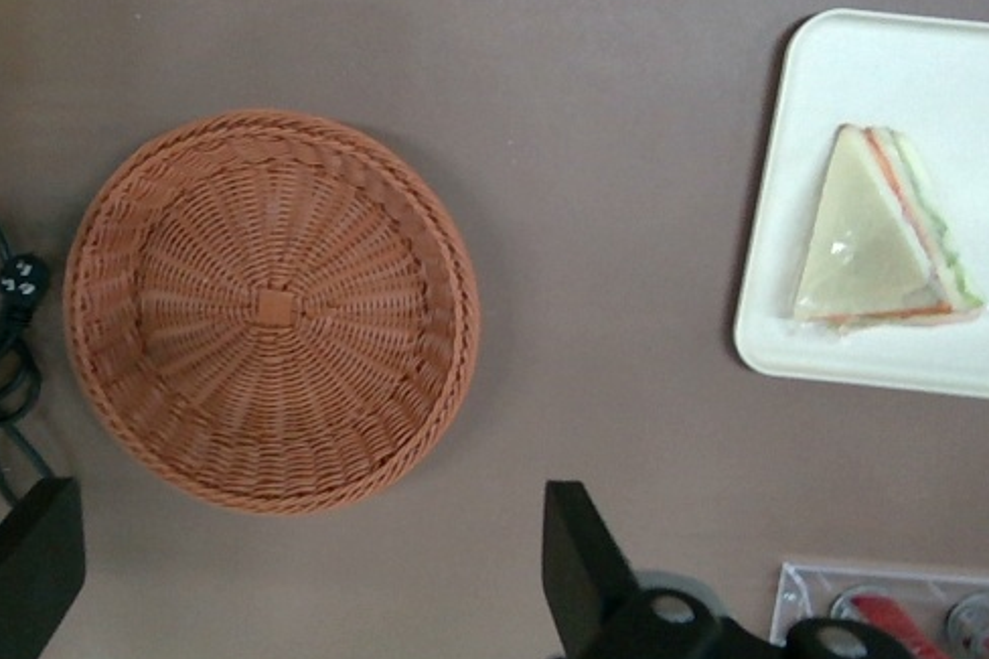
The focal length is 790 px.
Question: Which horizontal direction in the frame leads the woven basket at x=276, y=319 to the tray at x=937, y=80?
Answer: Right.

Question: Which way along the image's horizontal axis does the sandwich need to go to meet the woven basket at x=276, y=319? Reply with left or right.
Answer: Left.

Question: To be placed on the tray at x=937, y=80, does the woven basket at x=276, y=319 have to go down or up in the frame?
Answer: Up.

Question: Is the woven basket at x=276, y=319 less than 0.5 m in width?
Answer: Yes.

